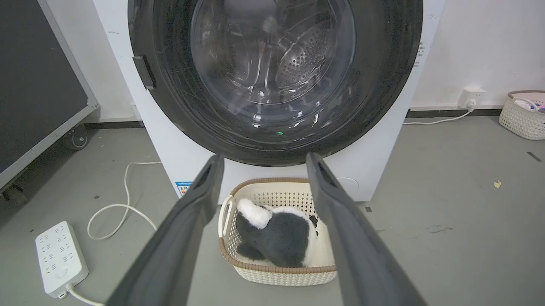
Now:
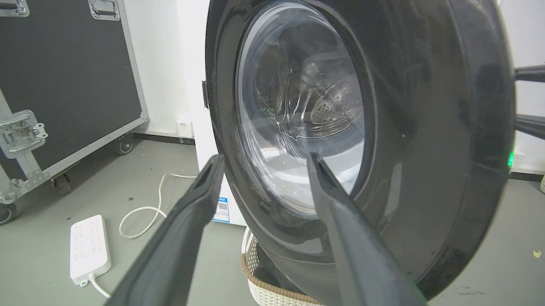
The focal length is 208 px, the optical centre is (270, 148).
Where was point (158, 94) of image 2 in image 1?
[101, 76]
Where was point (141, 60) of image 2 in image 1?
[70, 38]
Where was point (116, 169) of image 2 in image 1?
[73, 167]
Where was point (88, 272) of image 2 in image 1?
[64, 283]
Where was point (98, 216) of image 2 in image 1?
[64, 223]
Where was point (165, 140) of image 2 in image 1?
[123, 126]
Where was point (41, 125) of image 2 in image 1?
out of view
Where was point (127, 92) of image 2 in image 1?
[63, 78]
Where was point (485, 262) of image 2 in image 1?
[453, 200]
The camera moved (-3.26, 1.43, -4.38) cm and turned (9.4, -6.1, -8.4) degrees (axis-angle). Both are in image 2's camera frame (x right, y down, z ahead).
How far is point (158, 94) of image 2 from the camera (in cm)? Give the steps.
Match in image 1: (101, 76)
Lens distortion: small
With the camera's turn undone = (101, 76) rotated by (-9.4, 6.1, 8.4) degrees = (150, 97)
Disparity in x = 150 - 158 = -8 px, too small to triangulate
Estimated depth ~ 116.5 cm
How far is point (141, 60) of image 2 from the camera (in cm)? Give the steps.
Match in image 1: (70, 38)
Lens distortion: too large to triangulate
Estimated depth ~ 109.1 cm
